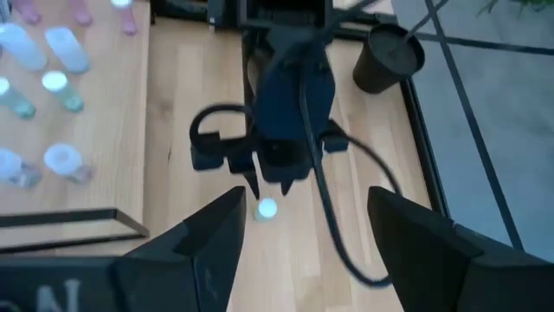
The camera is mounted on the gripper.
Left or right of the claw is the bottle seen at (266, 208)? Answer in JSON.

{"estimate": "left"}

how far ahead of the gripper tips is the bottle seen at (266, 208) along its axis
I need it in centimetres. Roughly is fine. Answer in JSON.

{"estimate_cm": 25}

